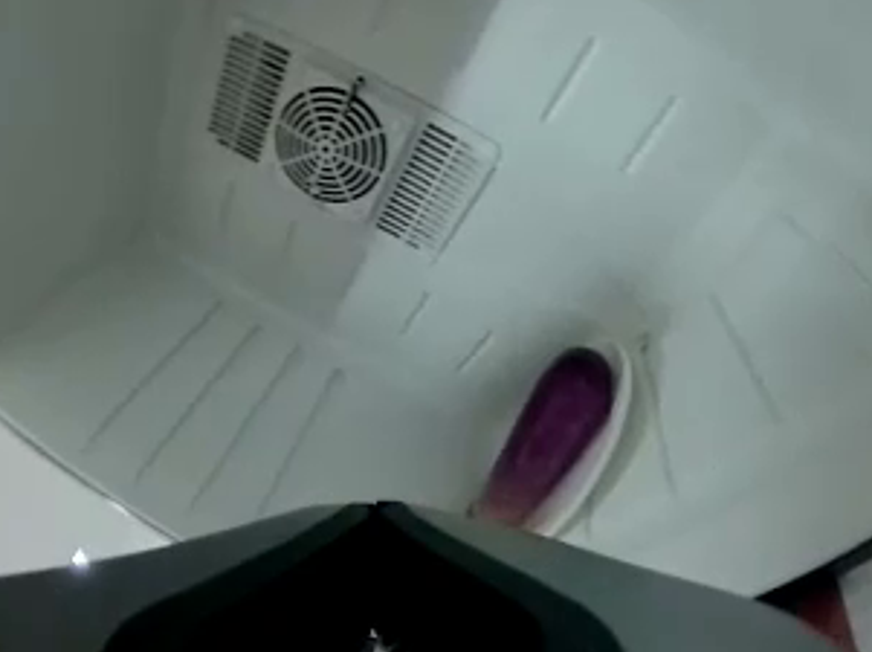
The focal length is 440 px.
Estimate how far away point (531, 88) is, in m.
0.239
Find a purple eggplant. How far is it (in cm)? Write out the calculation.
Location: (554, 430)
Opposite edges: (518, 422), (582, 457)
Span in the image = sqrt((582 - 518)^2 + (457 - 422)^2) = 73 px
Physical span ≈ 4.6 cm
Depth = focal length * physical span / span in the image = 440 * 4.6 / 73 = 27.7 cm
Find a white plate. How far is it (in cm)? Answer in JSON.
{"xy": [627, 378], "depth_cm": 25.3}
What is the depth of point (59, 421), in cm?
25.5
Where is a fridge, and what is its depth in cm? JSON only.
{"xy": [91, 146], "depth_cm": 25.3}
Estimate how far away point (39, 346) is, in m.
0.276
